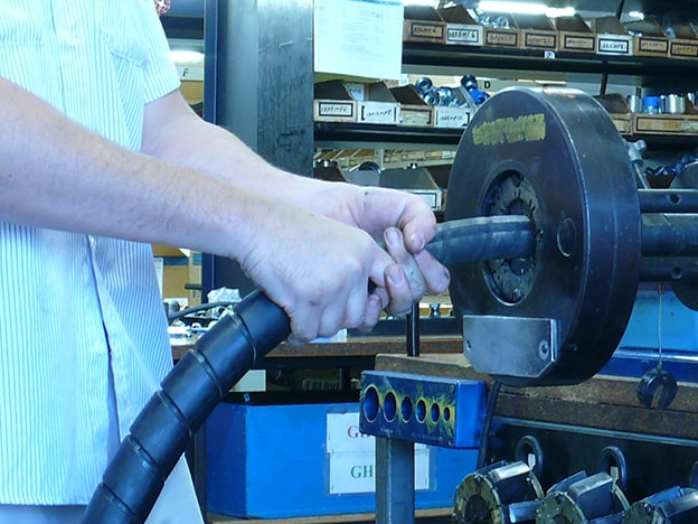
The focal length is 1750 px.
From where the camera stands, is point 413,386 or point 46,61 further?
point 413,386

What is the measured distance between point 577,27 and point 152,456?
4.14 m

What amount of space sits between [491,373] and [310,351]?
2362 mm

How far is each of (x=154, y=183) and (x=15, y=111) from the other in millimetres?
94

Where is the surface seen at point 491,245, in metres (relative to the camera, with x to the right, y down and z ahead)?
(0.11, -0.01, 1.33)

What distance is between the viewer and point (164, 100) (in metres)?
1.50

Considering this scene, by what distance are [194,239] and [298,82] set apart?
3.63m

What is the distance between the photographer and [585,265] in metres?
1.28

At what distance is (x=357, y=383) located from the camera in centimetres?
422

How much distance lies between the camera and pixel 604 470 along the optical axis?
5.94 ft

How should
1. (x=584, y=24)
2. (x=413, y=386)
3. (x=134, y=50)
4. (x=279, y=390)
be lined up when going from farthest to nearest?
(x=584, y=24) → (x=279, y=390) → (x=413, y=386) → (x=134, y=50)

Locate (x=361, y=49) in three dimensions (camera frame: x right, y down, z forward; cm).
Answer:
(4, -55, 463)

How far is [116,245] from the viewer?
1327 millimetres

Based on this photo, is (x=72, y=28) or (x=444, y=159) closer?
(x=72, y=28)

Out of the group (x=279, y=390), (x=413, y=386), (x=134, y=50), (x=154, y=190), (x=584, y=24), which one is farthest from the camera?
(x=584, y=24)

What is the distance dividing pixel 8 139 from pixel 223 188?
140mm

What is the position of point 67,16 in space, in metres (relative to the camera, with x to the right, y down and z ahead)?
(-0.19, -0.17, 1.28)

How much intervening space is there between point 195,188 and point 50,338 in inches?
6.7

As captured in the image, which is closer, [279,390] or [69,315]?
[69,315]

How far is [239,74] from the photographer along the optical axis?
521 centimetres

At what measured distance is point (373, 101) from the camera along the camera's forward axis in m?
4.89

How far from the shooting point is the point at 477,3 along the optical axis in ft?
17.4

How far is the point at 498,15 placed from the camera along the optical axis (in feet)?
16.8
